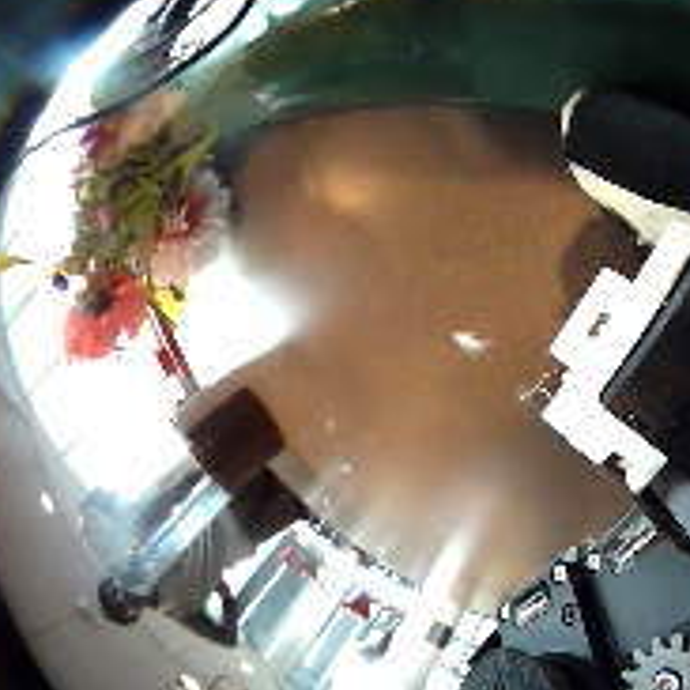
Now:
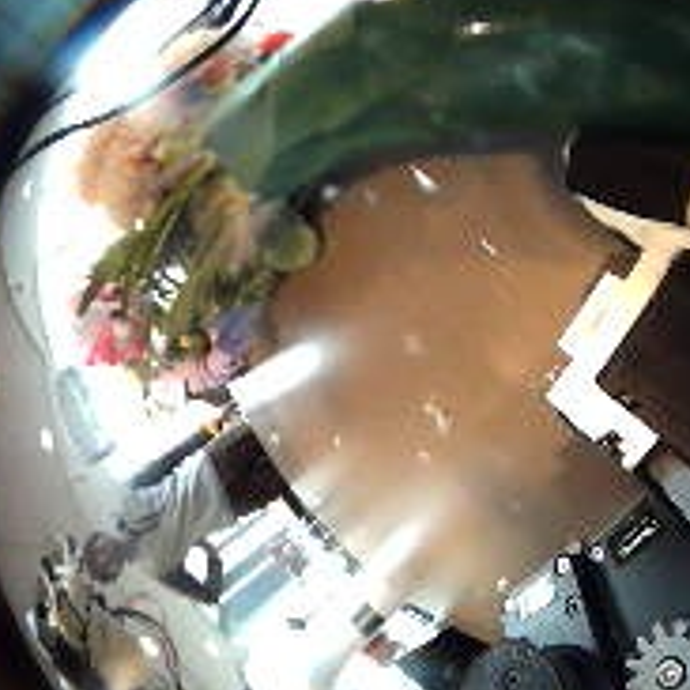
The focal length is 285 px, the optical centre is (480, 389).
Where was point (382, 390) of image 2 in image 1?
[528, 532]
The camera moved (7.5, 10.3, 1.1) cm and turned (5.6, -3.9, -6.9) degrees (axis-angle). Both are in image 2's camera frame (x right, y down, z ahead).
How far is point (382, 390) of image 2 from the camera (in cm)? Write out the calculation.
In image 1: (528, 532)
Lens distortion: too large to triangulate
Depth by eye ~ 13.6 cm
